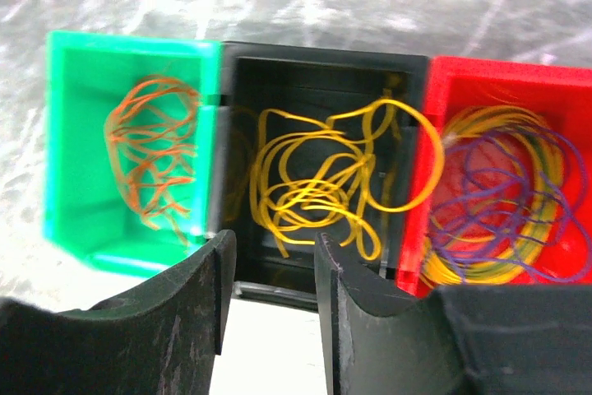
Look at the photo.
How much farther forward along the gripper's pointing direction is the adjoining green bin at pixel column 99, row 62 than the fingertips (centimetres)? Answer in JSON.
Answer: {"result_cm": 14.9}
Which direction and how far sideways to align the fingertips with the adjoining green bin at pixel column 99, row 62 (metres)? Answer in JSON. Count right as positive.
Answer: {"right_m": -0.128}
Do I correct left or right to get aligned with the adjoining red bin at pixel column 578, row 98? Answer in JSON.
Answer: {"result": "right"}
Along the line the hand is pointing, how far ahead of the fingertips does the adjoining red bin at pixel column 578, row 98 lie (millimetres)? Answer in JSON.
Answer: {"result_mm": 90}
